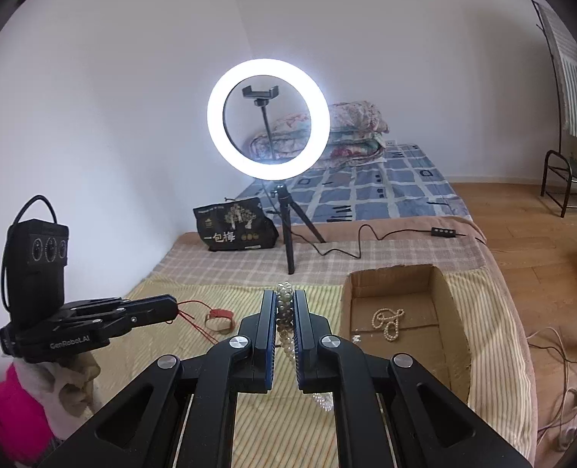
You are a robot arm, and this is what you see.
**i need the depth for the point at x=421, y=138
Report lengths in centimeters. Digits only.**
133.1

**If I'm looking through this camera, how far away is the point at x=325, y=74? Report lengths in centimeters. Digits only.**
129.2

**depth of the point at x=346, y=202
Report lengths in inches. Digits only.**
32.2

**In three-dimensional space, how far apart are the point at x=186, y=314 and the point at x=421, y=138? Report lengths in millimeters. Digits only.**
1663

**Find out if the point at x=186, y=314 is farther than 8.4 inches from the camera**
Yes

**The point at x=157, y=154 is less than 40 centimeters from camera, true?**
No

